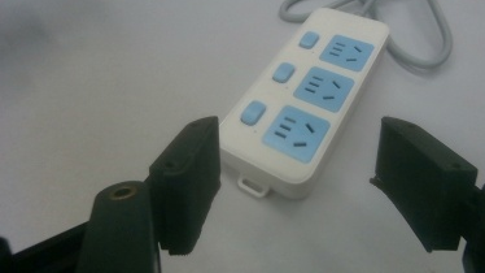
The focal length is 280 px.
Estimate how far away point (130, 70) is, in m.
0.268
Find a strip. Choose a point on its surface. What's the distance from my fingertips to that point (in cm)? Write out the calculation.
Where the fingertips would meet: at (296, 133), depth ~ 11.2 cm
Strip: at (305, 108), depth ~ 19.2 cm
Forward = object depth - fingertip depth = 19.2 - 11.2 = 8.0 cm
Right of the fingertips ~ 1.2 cm
Down from the fingertips ~ -1.2 cm
Distance = sqrt(forward**2 + right**2 + down**2) = sqrt(8.0**2 + 1.2**2 + (-1.2)**2) = 8.2 cm
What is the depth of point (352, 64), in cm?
21.3
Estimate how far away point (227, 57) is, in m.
0.271
